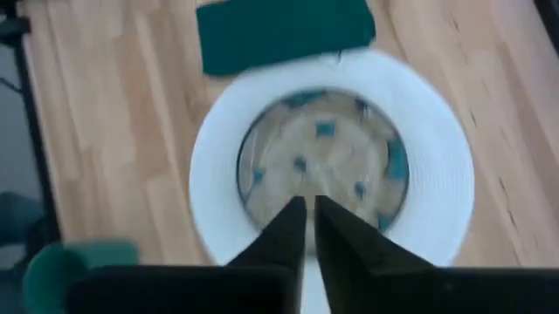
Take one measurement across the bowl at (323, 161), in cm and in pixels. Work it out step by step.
Physical size ~ 21.3 cm
Edge pixels: (239, 192), (402, 143)
Size in pixels = sqrt((402 - 239)**2 + (192 - 143)**2) = 170 px
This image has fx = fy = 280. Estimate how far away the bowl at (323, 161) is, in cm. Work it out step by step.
Distance = focal length * physical size / size in pixels = 280 * 21.3 / 170 = 35.1 cm
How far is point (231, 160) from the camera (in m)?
0.39
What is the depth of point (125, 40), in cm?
43.0
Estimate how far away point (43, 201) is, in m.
0.41
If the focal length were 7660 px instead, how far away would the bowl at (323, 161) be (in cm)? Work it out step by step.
Distance = focal length * physical size / size in pixels = 7660 * 21.3 / 170 = 959.8 cm
